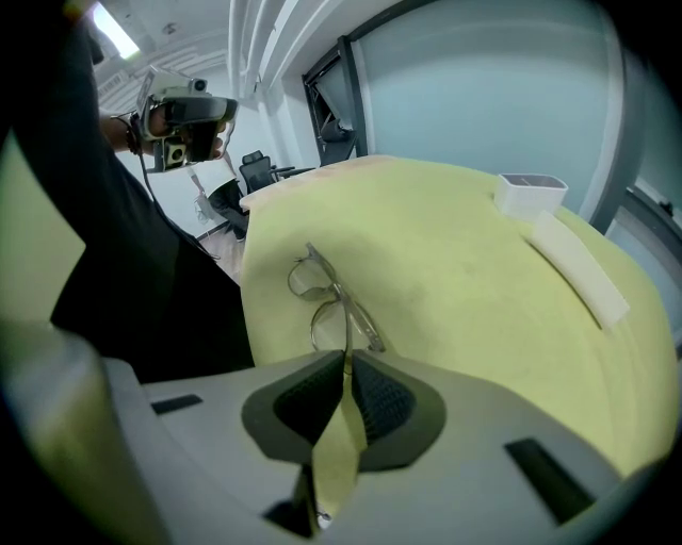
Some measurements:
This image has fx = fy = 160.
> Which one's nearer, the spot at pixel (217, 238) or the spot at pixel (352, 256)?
spot at pixel (352, 256)
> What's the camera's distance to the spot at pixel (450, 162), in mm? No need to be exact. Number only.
784
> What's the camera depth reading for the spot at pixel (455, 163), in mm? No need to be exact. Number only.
759
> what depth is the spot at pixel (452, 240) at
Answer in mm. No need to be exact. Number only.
191
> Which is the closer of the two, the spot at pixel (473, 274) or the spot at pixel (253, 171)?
spot at pixel (473, 274)
